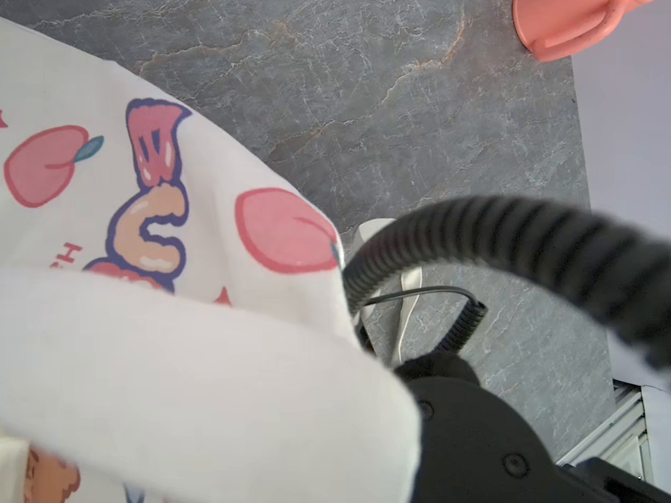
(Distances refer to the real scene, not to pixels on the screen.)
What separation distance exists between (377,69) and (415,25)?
0.266ft

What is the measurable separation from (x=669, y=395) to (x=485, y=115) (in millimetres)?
571

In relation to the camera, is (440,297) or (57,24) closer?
(57,24)

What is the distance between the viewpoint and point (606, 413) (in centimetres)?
65.7

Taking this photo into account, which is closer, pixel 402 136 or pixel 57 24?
pixel 57 24

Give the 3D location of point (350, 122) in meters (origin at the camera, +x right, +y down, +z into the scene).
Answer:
(0.013, -0.129, 0.391)

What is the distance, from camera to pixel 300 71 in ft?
1.179

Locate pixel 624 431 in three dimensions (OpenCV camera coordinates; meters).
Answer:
(0.488, 0.291, 0.686)

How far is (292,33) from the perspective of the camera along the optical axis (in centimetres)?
35.5

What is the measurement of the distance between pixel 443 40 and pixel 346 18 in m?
0.140

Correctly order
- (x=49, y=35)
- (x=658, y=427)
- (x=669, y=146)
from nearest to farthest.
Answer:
(x=49, y=35), (x=669, y=146), (x=658, y=427)

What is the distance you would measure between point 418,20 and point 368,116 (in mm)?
135

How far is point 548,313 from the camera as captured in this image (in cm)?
57.5

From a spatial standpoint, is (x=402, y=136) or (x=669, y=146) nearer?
(x=402, y=136)

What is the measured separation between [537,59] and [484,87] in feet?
0.344

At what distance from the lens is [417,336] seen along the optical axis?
440mm

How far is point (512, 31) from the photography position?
1.742 feet

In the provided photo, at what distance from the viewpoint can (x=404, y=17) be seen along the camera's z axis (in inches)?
16.97

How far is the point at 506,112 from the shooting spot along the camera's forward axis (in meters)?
0.524

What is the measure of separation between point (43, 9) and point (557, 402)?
2.478ft

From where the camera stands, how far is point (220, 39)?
1.038 ft

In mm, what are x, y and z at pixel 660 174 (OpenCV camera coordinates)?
(448, -100, 576)

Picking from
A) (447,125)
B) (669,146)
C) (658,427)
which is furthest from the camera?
(658,427)
